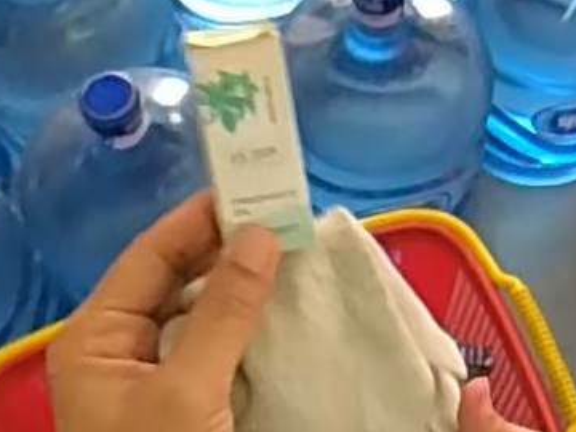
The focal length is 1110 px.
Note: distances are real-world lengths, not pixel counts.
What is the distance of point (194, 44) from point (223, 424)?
0.114 meters

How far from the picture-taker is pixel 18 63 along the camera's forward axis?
1.396 meters

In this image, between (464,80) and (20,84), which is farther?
(20,84)

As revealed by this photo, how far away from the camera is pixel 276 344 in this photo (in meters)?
0.354

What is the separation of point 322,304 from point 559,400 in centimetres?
45.9

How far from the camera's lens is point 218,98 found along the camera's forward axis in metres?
0.341

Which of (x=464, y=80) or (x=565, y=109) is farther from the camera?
(x=565, y=109)

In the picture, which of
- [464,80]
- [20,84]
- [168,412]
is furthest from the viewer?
[20,84]

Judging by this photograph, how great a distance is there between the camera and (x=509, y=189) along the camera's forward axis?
5.120 feet

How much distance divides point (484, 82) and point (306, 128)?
0.711 feet

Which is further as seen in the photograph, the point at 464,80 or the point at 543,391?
the point at 464,80

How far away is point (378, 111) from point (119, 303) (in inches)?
36.53

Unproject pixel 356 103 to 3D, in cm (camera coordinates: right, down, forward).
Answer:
(7.7, -12.7, 125.6)

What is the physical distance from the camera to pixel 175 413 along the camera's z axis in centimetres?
33.0

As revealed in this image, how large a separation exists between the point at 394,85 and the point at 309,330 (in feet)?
3.003

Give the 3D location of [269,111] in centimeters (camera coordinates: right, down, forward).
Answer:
(-0.5, -3.2, 34.3)

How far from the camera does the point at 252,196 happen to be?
351mm

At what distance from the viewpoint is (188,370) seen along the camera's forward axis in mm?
336

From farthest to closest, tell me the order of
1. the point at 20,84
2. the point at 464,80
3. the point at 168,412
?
the point at 20,84, the point at 464,80, the point at 168,412

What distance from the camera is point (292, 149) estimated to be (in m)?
0.351

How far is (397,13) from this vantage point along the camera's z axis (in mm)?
1180

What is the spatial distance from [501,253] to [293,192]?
122.3 cm

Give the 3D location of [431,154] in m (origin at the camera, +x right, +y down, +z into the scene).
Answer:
(0.172, -0.074, 1.332)
